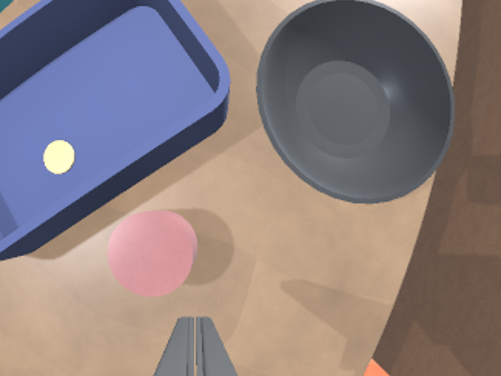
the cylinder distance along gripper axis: 5.6 centimeters
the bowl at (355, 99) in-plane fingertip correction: right by 10.7 centimeters, up by 8.7 centimeters
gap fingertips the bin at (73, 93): 17.5 centimeters
